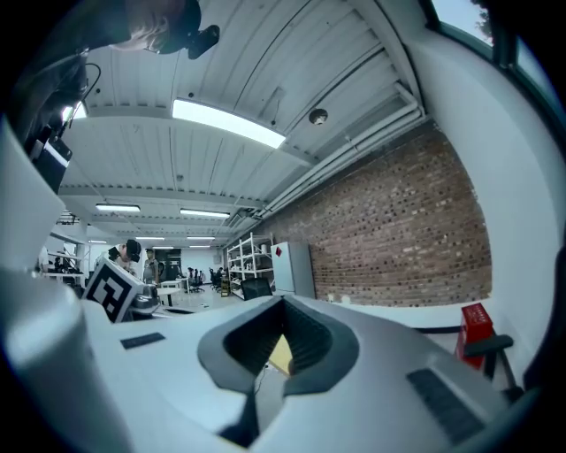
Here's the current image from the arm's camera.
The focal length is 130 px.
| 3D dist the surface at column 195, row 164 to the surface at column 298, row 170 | 1.85 m |
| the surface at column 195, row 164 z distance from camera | 1.85 m |
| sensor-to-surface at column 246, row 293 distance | 1.83 m |
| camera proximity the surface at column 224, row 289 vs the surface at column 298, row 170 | the surface at column 298, row 170 |
